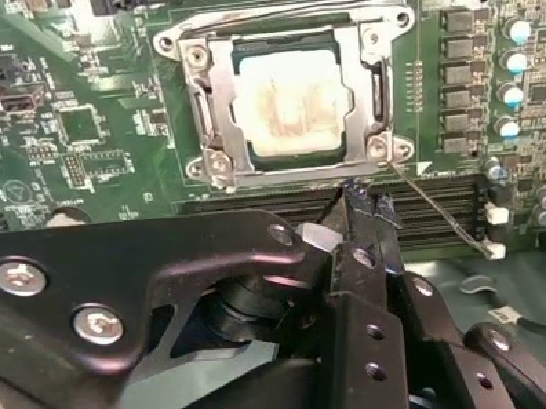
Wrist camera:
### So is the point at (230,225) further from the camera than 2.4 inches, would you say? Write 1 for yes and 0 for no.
1

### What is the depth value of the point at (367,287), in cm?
11.0 centimeters.

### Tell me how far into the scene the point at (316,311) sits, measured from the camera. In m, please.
0.111 meters.

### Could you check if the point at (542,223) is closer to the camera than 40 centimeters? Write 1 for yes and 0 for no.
1

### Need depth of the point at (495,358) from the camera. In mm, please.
104 millimeters.

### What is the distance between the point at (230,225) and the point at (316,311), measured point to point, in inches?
1.0 inches.

